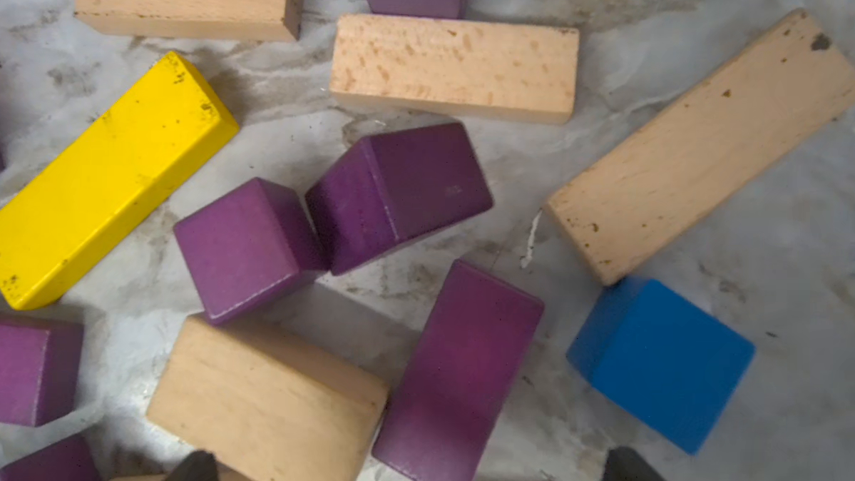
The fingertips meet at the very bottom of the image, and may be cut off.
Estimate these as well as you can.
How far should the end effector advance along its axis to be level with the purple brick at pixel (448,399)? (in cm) 3.6cm
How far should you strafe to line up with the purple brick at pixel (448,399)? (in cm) 0.9cm to the right
